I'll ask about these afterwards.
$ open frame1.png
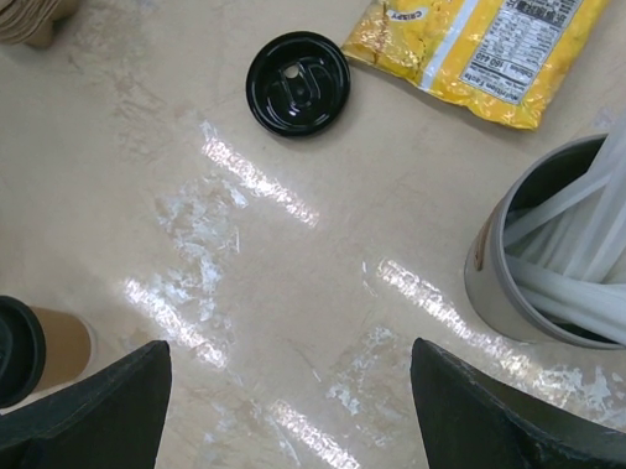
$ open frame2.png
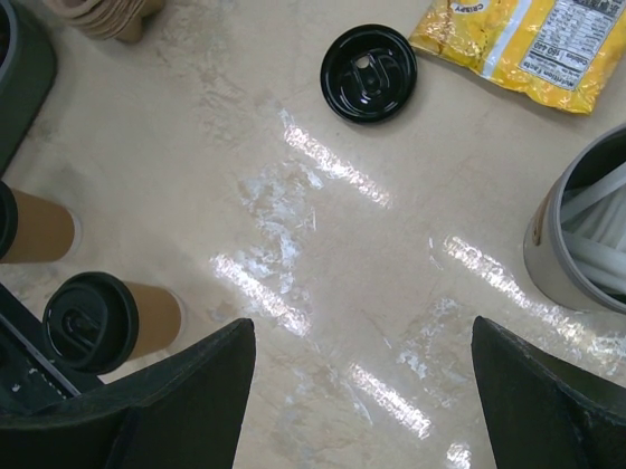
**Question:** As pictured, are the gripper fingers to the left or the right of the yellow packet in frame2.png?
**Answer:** Left.

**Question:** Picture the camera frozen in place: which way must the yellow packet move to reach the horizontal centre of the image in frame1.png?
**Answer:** Left.

